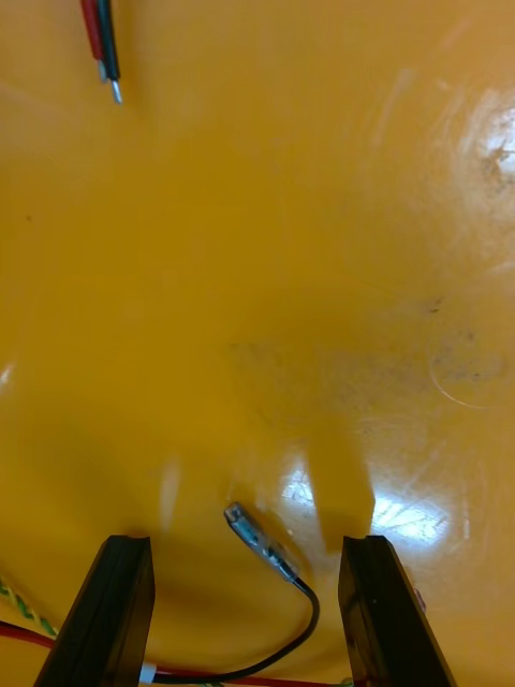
[request] Distance of the spot at x=488, y=664 from the lens?
A. 63 mm B. 127 mm C. 44 mm D. 89 mm
[reply] B
[request] Distance of the spot at x=387, y=355 from the lens?
A. 84 mm B. 161 mm C. 307 mm D. 44 mm
[reply] A
[request] Distance of the spot at x=287, y=187 from the lens?
A. 71 mm B. 177 mm C. 112 mm D. 279 mm
[reply] A
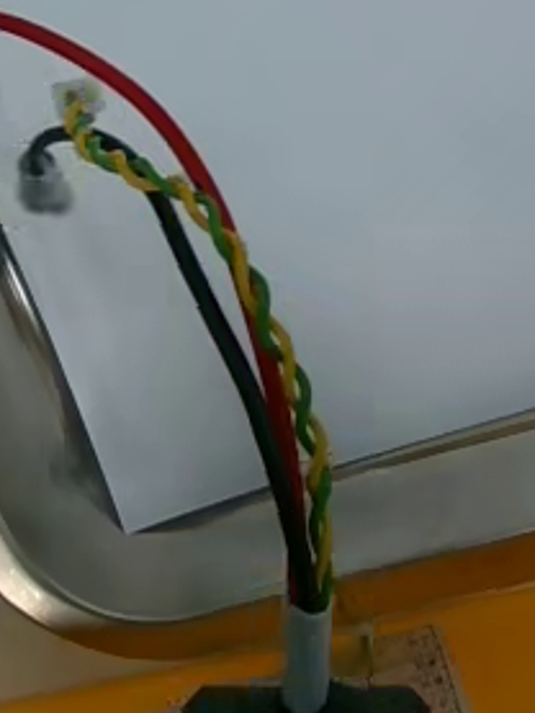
[request] Distance of the spot at x=204, y=673 from the lens?
A. 114 mm B. 1101 mm C. 517 mm D. 243 mm
[reply] D
[request] Distance of the spot at x=276, y=521 from the lens?
A. 392 mm B. 218 mm C. 1260 mm D. 702 mm
[reply] B
[request] Distance of the spot at x=132, y=696 from the lens?
A. 248 mm B. 385 mm
[reply] A
